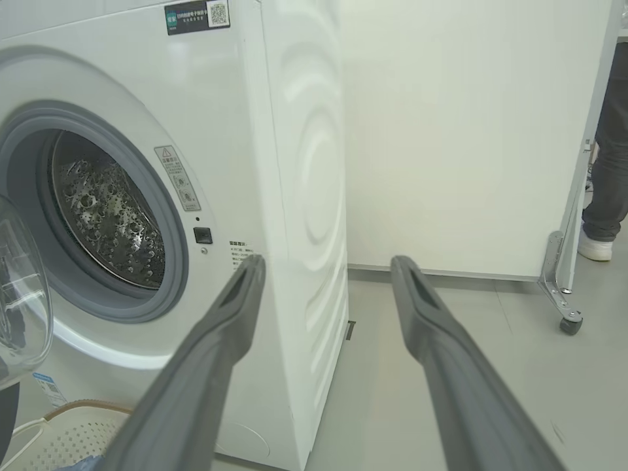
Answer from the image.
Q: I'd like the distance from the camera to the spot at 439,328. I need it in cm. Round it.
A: Its depth is about 8 centimetres.
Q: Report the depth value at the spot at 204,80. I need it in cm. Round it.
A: About 30 centimetres from the camera.
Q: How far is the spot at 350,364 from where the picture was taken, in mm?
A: Its depth is about 779 millimetres.
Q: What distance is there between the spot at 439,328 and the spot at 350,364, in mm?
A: Best guess: 760 millimetres.
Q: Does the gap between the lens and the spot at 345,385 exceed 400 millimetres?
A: yes
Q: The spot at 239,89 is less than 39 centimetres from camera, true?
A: yes
